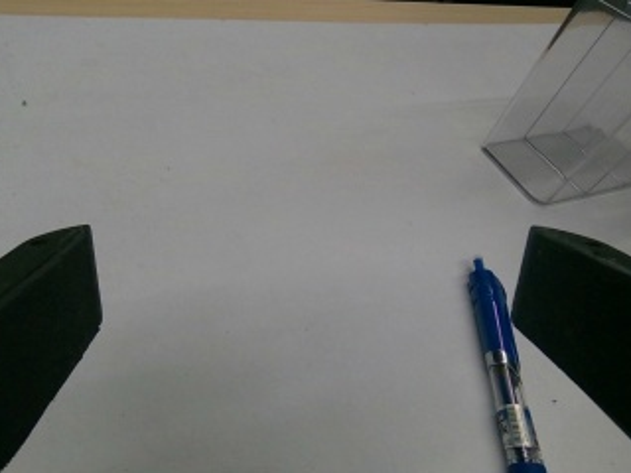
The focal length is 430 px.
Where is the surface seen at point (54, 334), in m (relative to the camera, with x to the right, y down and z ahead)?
(-0.045, 0.017, 0.070)

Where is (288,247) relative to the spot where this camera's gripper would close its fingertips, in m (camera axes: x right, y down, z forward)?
(-0.013, 0.003, 0.098)

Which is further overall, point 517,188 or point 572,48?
point 517,188

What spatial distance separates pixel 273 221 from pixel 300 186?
0.105 feet

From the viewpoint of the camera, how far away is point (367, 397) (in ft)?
0.561

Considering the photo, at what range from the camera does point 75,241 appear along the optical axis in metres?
0.077

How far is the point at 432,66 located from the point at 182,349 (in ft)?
1.037

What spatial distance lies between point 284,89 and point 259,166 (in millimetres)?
85

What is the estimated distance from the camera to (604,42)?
0.739 feet

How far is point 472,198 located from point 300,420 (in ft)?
0.569

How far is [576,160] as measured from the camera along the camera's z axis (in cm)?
25.8

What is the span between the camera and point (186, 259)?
19.2cm

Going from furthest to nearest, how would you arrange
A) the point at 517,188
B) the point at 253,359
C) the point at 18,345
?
the point at 517,188
the point at 253,359
the point at 18,345

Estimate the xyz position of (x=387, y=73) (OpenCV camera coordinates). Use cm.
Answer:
(5.6, -12.9, 34.5)

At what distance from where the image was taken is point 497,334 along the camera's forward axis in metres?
0.193

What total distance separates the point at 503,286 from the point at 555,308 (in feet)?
0.472

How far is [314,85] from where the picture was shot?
0.310m

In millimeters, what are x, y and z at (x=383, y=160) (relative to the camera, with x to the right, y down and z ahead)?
(42, -47, 271)

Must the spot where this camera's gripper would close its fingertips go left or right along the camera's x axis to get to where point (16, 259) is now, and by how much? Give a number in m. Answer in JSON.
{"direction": "left", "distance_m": 0.052}

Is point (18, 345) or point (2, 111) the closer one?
point (18, 345)

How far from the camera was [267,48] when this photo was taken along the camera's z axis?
12.99 inches

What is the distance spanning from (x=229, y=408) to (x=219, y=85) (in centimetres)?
21.3

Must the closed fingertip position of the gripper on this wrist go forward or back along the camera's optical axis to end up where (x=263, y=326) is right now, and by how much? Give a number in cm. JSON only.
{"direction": "forward", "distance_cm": 6.8}

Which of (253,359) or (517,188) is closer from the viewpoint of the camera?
(253,359)

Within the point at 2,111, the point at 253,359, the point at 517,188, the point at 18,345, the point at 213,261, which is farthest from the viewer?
the point at 517,188

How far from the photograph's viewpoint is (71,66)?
0.861ft

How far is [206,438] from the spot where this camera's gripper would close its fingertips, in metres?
0.086
